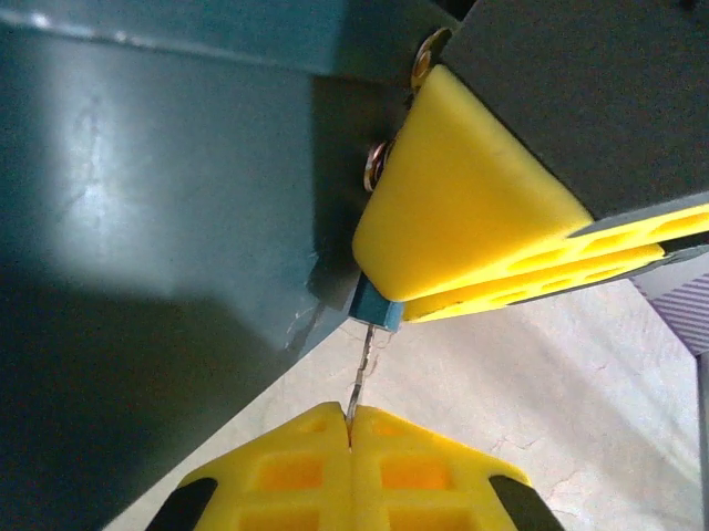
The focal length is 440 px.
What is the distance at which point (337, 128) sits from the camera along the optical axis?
0.253 ft

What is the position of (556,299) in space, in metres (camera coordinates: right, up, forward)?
(0.179, -0.028, 0.372)

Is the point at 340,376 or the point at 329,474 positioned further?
the point at 340,376

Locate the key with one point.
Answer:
(356, 388)

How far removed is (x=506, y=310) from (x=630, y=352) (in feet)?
0.606

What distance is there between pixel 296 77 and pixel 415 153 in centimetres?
2.2

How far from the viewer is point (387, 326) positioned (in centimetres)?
8.7

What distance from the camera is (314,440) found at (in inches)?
2.96

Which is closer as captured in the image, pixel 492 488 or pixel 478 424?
pixel 492 488

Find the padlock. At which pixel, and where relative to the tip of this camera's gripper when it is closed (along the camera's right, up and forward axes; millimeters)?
(377, 311), offset (5, 26, -7)

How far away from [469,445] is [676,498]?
0.684ft

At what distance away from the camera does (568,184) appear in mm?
60

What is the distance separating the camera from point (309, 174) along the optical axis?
0.075 meters

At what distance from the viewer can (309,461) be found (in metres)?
0.071

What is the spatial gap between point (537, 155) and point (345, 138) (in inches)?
1.34

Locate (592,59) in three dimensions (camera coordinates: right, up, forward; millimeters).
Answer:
(35, 30, 61)

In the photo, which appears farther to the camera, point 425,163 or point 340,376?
point 340,376

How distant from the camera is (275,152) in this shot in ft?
0.219

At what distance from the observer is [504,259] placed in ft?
0.219
